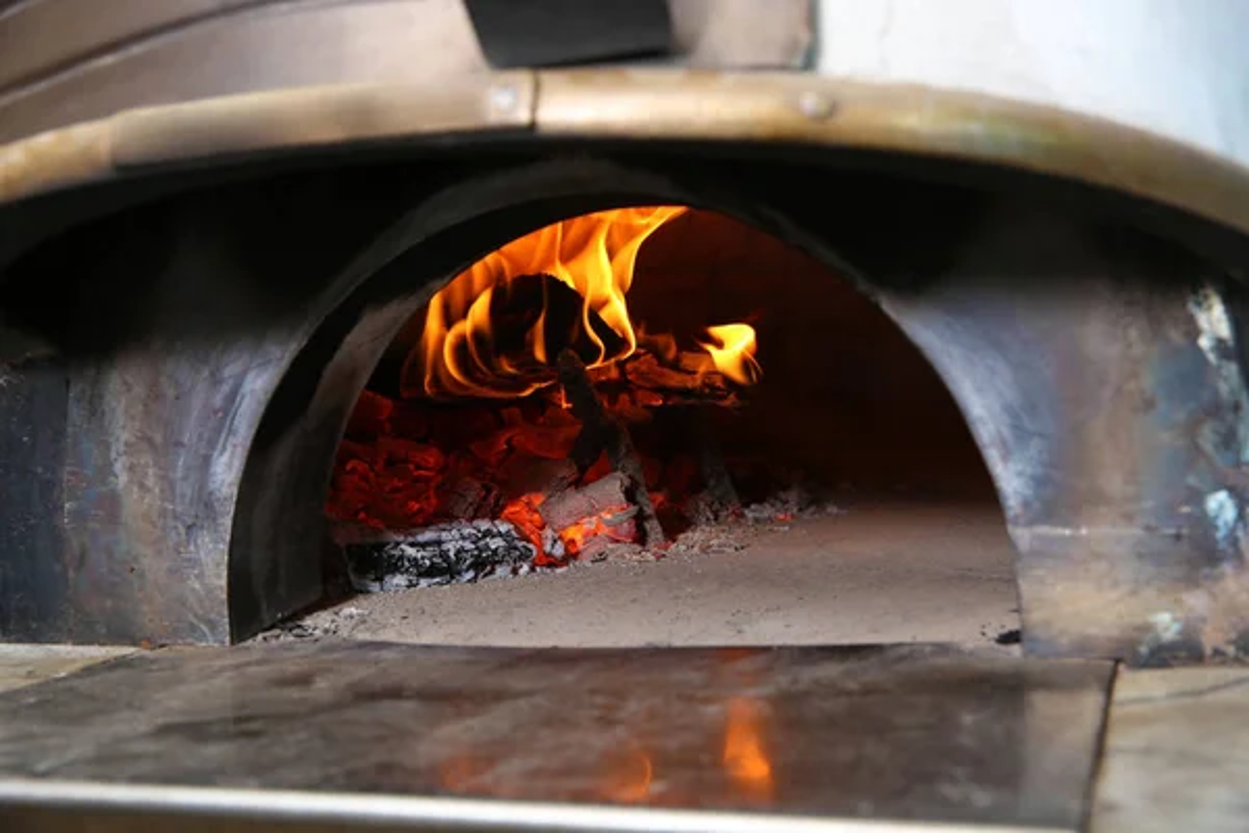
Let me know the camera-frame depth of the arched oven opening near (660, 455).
1.31 meters
